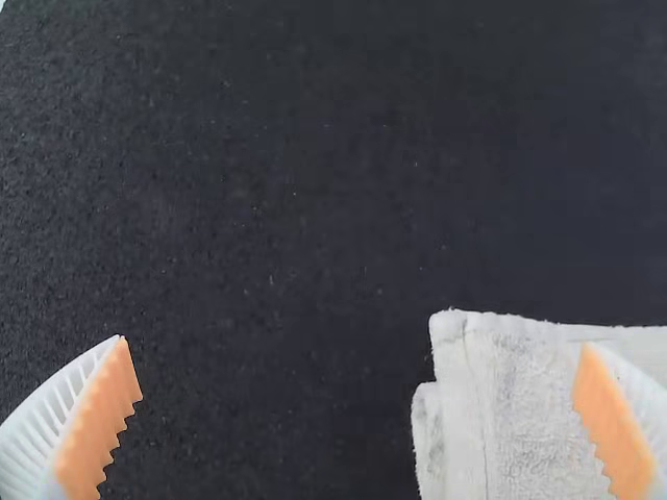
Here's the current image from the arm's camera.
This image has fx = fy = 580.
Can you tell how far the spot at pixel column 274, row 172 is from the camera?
Roughly 8.9 inches.
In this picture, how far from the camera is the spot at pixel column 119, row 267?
Roughly 7.9 inches.
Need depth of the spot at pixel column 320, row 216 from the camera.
Roughly 8.8 inches.
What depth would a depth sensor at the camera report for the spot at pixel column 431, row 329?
Roughly 8.4 inches.
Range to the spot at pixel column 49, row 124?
Roughly 8.4 inches.
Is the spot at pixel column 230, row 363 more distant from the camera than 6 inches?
Yes.
